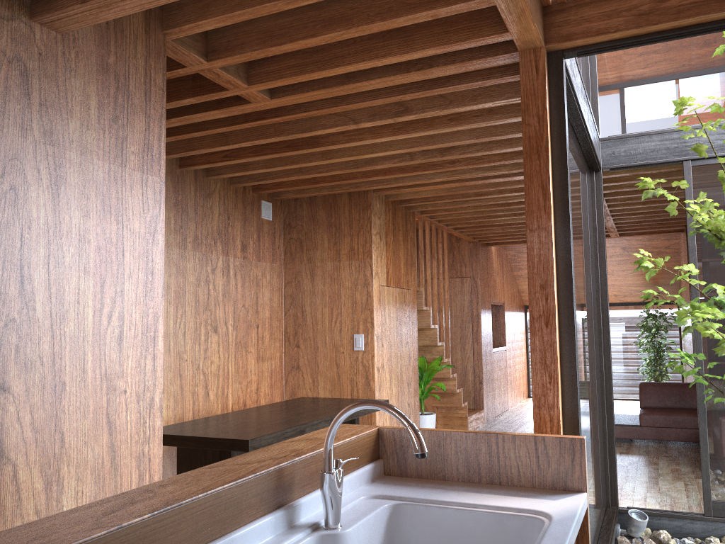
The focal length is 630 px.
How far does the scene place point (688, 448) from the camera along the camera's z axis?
239 inches

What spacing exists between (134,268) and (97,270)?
0.15 m

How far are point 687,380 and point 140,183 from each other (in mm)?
8332

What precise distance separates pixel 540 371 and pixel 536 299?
27 cm

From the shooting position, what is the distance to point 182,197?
13.7 feet

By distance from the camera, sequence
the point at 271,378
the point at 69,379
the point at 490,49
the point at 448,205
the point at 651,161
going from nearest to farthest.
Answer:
1. the point at 69,379
2. the point at 490,49
3. the point at 651,161
4. the point at 271,378
5. the point at 448,205

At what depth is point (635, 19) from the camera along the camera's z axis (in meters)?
2.31

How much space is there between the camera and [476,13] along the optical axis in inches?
93.4

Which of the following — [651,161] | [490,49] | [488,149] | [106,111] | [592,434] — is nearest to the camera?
[106,111]

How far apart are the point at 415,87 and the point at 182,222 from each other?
200cm

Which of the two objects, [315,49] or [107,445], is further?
[315,49]

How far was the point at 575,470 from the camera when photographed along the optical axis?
156 cm

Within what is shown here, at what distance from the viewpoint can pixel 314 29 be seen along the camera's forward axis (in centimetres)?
233

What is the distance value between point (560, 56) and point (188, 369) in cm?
298

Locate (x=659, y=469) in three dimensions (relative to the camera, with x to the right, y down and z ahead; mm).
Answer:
(2394, 1616, 5241)

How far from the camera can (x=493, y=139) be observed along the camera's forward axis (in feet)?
12.0

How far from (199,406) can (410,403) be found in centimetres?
200

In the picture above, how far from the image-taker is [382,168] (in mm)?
4485

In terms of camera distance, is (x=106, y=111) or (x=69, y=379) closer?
(x=69, y=379)

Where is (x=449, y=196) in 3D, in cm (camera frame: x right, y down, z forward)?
(66, -67, 536)

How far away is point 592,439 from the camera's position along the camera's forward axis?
3.48 metres

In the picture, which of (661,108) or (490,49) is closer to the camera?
(490,49)

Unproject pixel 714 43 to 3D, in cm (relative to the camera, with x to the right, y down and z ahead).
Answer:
(224, -152, 410)
